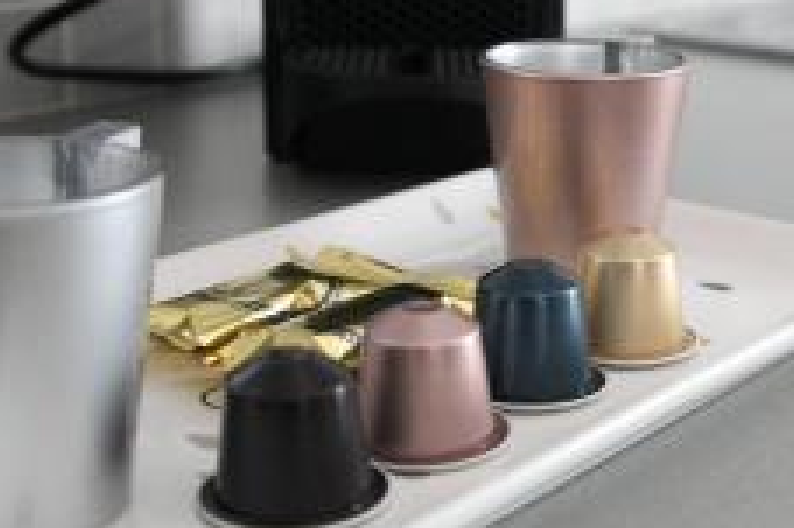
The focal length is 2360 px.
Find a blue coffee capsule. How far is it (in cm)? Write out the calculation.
Pixel: (536, 337)
Edge pixels: (512, 260), (557, 407)
Size in the image = sqrt((557 - 512)**2 + (407 - 260)**2) = 154 px
Physical size ~ 3.6 cm
Depth = focal length * physical size / size in the image = 2360 * 3.6 / 154 = 55.2 cm
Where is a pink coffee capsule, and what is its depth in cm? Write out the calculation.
Pixel: (428, 389)
Edge pixels: (407, 305), (445, 466)
Size in the image = sqrt((445 - 407)**2 + (466 - 305)**2) = 165 px
Physical size ~ 3.6 cm
Depth = focal length * physical size / size in the image = 2360 * 3.6 / 165 = 51.5 cm
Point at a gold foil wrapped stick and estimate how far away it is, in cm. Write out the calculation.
Pixel: (320, 326)
Edge pixels: (204, 361), (428, 291)
Size in the image = sqrt((428 - 204)**2 + (361 - 291)**2) = 235 px
Physical size ~ 5.7 cm
Depth = focal length * physical size / size in the image = 2360 * 5.7 / 235 = 57.2 cm
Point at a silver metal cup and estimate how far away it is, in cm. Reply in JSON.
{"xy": [5, 326], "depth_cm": 44.9}
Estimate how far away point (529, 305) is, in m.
0.551
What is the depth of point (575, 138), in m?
0.620
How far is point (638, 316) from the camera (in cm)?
58.5
